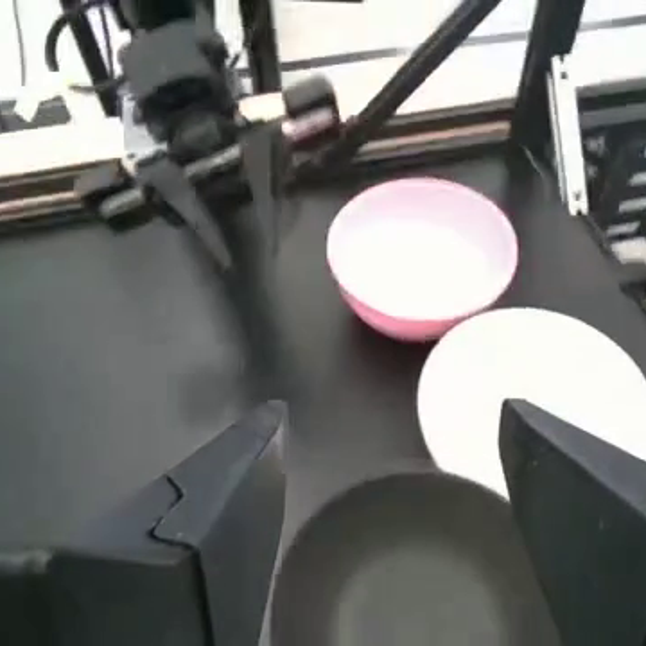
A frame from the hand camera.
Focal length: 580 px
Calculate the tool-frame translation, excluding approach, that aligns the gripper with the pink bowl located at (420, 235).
5.8 cm to the right and 4.5 cm down

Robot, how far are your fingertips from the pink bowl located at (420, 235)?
about 43.3 cm

